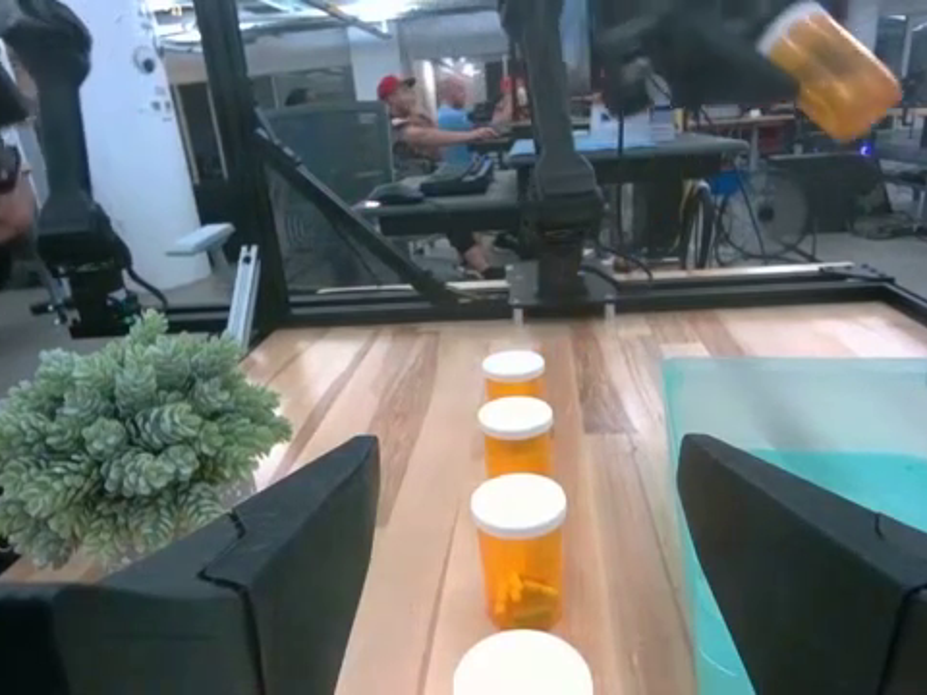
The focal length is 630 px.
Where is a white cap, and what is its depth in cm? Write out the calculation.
Pixel: (522, 663)
Endpoints: (460, 663), (586, 663)
Apparent size = 586 - 460 = 126 px
True size: about 4.3 cm
Depth = focal length * true size / apparent size = 630 * 4.3 / 126 = 21.5 cm
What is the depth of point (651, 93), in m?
0.400
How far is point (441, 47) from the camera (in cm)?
345.4
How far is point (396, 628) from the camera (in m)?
0.322
